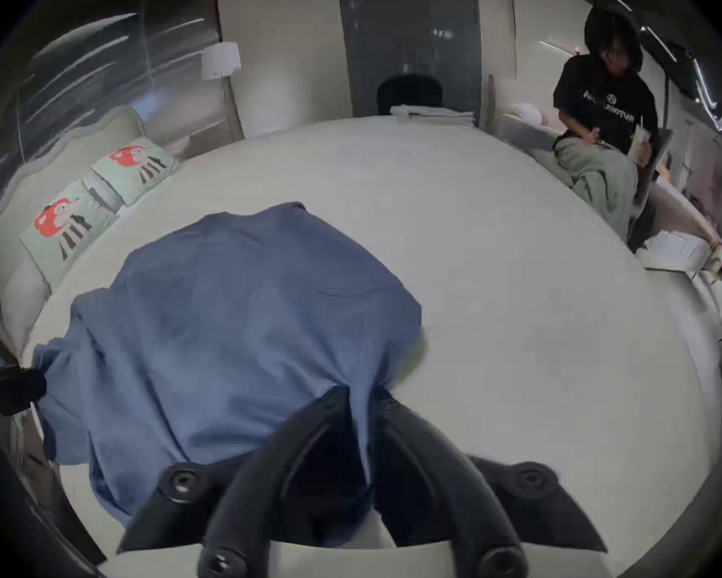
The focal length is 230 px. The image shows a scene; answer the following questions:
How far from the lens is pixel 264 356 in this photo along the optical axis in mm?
122

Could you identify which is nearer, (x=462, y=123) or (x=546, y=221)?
(x=546, y=221)

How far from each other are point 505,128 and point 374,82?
1.421 metres

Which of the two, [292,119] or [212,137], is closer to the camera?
[212,137]

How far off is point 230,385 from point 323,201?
0.779 ft

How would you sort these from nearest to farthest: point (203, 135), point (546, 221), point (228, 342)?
point (228, 342) → point (546, 221) → point (203, 135)

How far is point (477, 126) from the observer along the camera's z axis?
2.032 metres

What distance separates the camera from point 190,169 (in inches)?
29.38

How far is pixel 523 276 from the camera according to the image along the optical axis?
0.547 ft

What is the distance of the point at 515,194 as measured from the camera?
0.271 m

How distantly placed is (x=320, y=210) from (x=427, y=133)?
0.518 metres

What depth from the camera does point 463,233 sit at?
210mm

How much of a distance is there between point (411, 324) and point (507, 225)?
0.185 meters

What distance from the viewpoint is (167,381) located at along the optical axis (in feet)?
0.375

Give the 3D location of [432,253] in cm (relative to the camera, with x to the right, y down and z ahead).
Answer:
(6.2, -3.1, 19.5)

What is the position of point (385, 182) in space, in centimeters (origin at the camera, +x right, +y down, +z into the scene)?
(3.4, -15.0, 30.6)

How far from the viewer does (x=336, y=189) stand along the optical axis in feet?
0.996

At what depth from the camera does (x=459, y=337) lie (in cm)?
13.8

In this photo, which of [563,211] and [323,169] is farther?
[323,169]

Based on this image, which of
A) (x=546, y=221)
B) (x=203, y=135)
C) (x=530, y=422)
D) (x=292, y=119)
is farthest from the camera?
(x=292, y=119)

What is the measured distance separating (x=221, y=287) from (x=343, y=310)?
0.339ft

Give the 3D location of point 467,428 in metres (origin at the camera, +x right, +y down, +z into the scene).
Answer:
(0.056, 0.074, 0.101)

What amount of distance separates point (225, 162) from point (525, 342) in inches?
35.38
